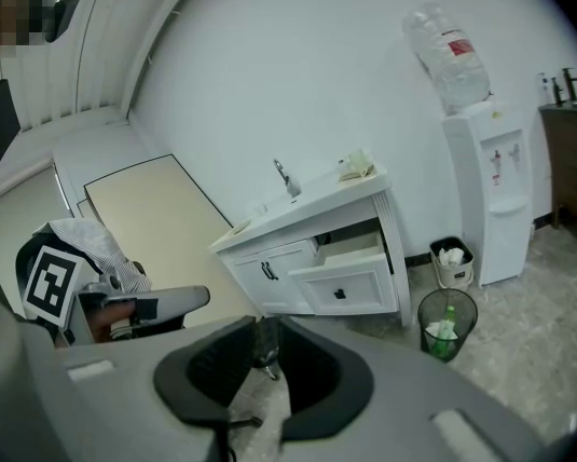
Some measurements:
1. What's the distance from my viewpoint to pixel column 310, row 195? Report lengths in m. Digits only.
0.938
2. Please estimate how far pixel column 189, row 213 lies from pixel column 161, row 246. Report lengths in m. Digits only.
0.387
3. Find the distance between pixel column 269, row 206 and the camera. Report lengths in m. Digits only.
1.202
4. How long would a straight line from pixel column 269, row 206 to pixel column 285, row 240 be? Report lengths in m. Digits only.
0.537
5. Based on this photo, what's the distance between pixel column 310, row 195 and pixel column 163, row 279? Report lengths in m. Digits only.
1.113
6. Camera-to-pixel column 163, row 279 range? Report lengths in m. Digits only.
0.901
